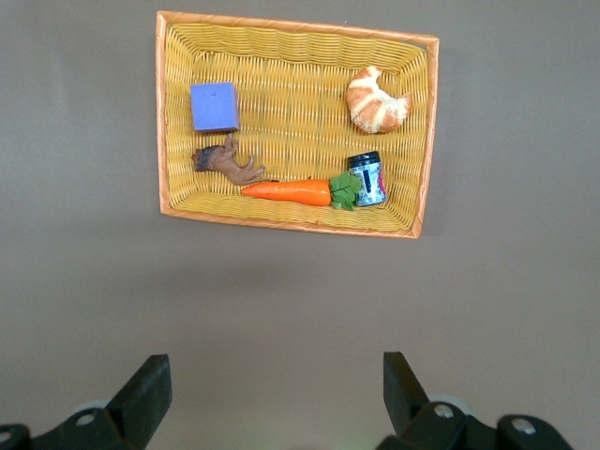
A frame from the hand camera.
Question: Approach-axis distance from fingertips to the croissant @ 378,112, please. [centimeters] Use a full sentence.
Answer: The fingertips would come level with the croissant @ 378,112 after a forward move of 38.3 centimeters.

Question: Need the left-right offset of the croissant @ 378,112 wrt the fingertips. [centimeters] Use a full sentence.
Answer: Seen from the wrist camera, the croissant @ 378,112 is offset from the fingertips by 12.5 centimeters right.

